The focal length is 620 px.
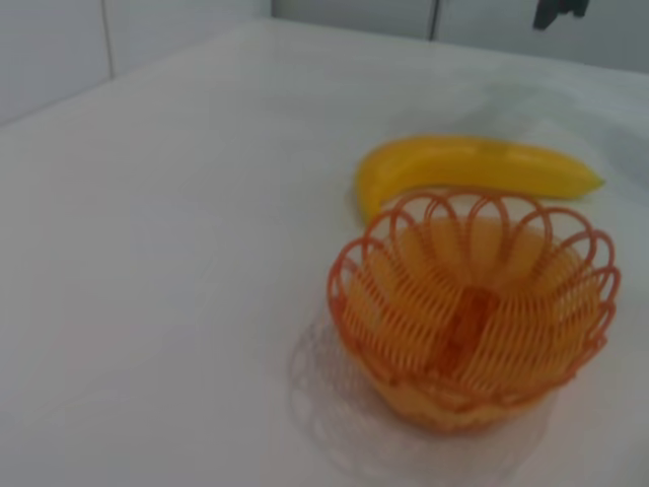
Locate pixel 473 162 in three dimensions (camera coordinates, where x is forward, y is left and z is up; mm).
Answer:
(441, -111, 59)

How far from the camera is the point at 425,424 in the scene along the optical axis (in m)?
0.26

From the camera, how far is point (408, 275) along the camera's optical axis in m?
0.33

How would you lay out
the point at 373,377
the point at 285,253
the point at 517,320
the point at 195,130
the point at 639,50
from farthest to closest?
the point at 639,50, the point at 195,130, the point at 285,253, the point at 517,320, the point at 373,377

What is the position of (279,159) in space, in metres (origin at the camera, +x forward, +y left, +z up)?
(0.492, 0.030, 0.069)

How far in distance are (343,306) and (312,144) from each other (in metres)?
0.27

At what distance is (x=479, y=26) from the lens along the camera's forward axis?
792 mm

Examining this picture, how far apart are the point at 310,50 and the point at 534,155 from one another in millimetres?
396

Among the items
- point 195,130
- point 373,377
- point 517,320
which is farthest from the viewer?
point 195,130

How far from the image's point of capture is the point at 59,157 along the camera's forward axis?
1.578 ft

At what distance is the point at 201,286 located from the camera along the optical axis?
1.142ft

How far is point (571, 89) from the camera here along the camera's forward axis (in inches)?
25.84

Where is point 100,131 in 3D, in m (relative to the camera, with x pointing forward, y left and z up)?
(0.525, 0.183, 0.097)

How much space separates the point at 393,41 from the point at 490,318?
57.7 cm

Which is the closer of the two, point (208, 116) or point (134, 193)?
point (134, 193)

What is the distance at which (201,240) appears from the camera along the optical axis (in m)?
0.39

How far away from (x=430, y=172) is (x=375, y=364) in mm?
230

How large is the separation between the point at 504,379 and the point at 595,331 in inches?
1.70

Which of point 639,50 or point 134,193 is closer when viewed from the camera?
point 134,193

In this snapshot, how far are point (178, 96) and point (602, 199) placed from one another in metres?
0.39

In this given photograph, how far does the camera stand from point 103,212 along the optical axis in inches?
16.26

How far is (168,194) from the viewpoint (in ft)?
1.44
